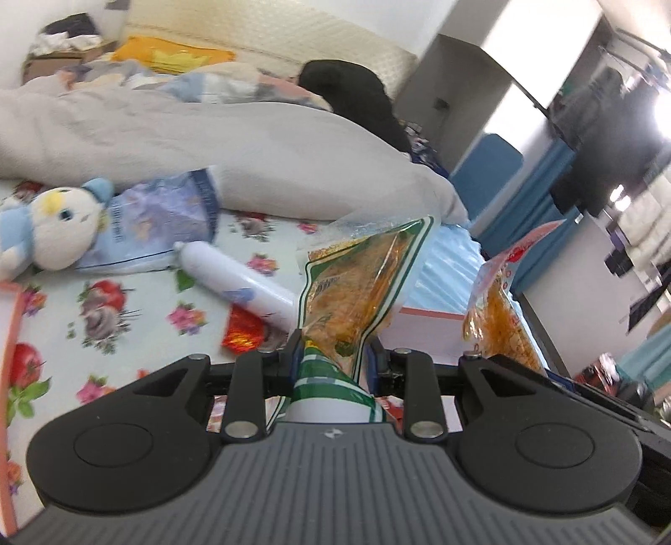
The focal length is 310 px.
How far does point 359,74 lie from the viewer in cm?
108.6

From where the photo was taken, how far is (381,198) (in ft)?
2.542

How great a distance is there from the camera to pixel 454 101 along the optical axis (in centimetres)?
190.0

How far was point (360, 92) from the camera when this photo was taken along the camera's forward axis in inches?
42.12

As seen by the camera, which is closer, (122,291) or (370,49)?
(122,291)

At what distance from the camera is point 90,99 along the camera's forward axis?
0.496 meters

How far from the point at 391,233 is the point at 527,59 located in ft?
6.675

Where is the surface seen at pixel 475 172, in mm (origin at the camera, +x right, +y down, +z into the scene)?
(872, -564, 1757)

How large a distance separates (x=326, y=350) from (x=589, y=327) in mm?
2420

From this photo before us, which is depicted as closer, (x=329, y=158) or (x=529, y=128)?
(x=329, y=158)

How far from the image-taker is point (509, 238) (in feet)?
7.385

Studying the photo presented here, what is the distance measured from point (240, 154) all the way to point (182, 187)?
20.8 centimetres

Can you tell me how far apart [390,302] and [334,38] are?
1.924 metres

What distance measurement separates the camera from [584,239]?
176.0 centimetres

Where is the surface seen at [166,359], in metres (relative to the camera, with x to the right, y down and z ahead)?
(-0.219, 0.126, 0.353)

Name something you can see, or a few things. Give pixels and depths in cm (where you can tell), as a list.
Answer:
- red-topped snack packet (503, 302)
- white tube (238, 281): 44.0 cm
- floral sheet (125, 318): 35.8 cm
- green-and-white striped snack packet (357, 281): 14.0 cm
- plush toy (55, 226)
- small red foil wrapper (245, 333): 42.7 cm

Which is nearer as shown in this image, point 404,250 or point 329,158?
point 404,250

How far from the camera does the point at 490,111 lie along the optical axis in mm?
1629
